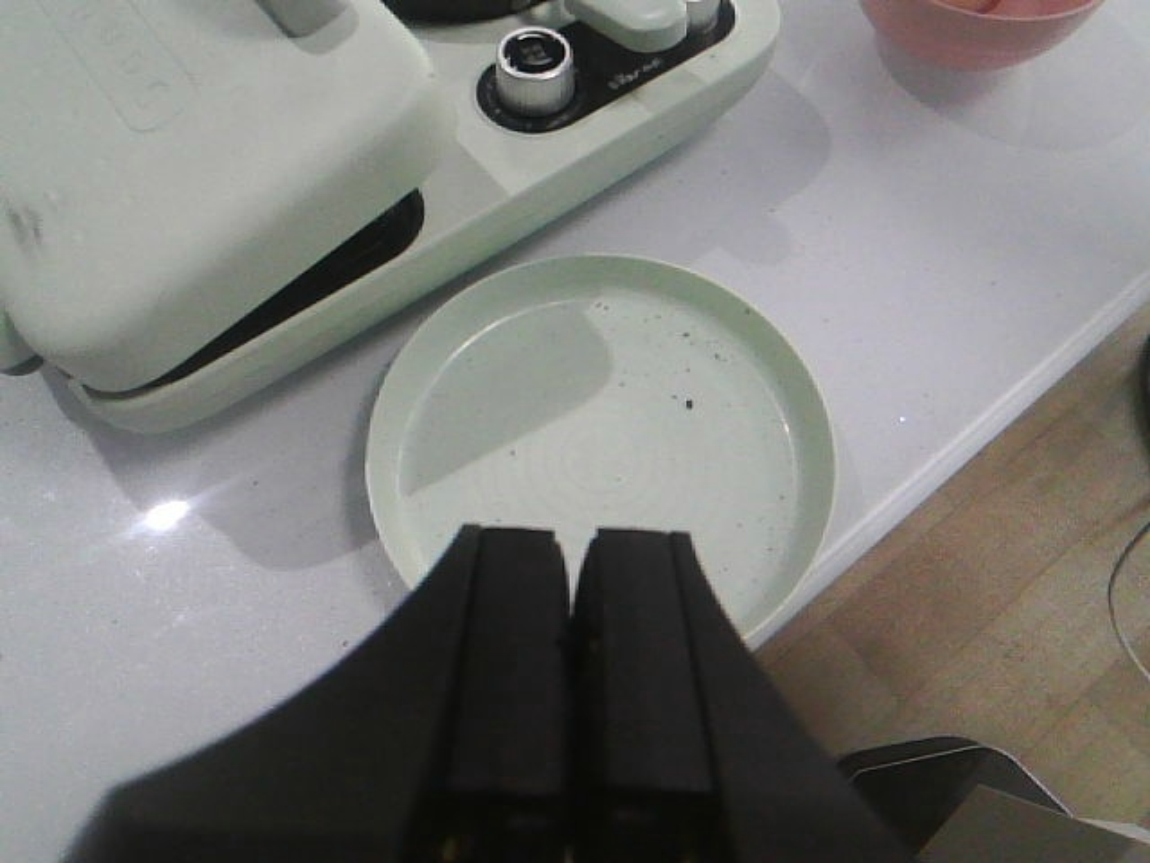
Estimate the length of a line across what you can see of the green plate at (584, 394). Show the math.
True span ~ 18.4 cm
Edges: (378, 398), (832, 470)
Span in pixels = sqrt((832 - 378)**2 + (470 - 398)**2) = 460 px
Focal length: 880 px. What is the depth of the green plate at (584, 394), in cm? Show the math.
Distance = focal length * true span / span in pixels = 880 * 18.4 / 460 = 35.2 cm
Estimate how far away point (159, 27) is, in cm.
31.6
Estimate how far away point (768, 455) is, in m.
0.363
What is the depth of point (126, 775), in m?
0.307
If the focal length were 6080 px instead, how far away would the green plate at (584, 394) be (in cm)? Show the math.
Distance = focal length * true span / span in pixels = 6080 * 18.4 / 460 = 243.2 cm
